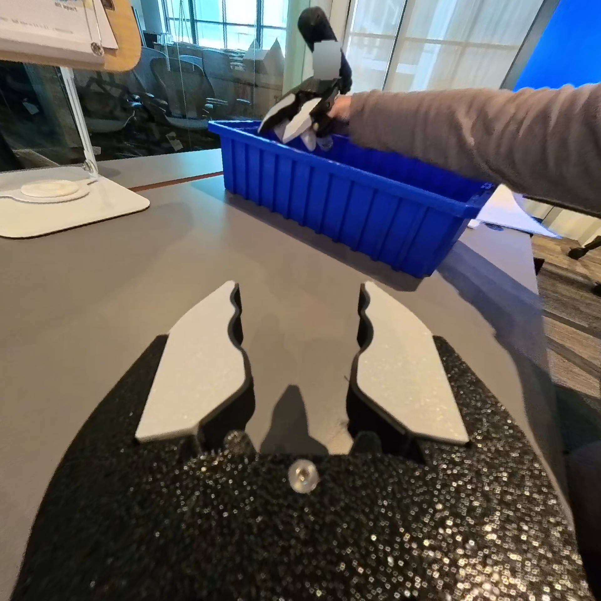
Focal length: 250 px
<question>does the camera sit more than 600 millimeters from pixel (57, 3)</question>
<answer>No</answer>
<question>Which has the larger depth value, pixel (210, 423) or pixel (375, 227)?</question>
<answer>pixel (375, 227)</answer>
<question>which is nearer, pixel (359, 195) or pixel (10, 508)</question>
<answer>pixel (10, 508)</answer>
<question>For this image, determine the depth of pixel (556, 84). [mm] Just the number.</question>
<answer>1694</answer>
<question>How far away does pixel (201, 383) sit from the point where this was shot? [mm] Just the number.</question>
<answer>72</answer>
